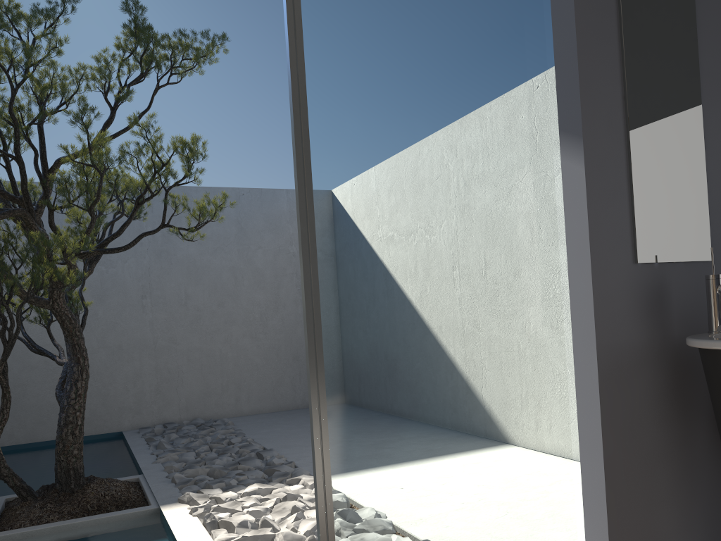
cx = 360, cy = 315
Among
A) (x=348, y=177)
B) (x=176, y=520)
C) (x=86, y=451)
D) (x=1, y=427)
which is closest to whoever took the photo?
(x=348, y=177)

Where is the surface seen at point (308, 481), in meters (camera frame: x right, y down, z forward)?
(-0.34, 1.09, 4.11)

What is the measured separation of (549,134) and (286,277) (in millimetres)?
5953

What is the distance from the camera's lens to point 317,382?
64.7 inches

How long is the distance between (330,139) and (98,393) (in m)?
5.99

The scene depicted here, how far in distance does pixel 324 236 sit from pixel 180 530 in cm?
238

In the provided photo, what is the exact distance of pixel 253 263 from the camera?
759 cm

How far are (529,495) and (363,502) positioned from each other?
0.57 m

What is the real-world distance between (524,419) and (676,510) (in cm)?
62

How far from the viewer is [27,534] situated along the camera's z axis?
3593mm

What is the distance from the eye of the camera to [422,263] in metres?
1.80

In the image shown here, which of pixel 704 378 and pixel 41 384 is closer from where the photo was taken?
pixel 704 378

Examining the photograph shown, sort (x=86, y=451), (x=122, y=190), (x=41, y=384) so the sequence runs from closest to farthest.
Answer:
1. (x=122, y=190)
2. (x=86, y=451)
3. (x=41, y=384)

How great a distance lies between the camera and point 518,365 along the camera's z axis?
1.93 meters

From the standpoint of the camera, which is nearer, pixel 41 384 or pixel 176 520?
pixel 176 520

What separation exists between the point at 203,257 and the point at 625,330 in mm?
6051

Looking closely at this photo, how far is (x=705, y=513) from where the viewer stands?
210cm

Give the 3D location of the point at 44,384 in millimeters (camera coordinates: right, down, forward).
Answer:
(-3355, 726, 6602)

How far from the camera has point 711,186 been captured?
2159mm

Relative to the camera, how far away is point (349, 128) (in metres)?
1.71

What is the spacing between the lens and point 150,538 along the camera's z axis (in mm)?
3446

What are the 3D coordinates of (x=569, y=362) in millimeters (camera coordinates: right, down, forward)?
(680, 152, 2020)
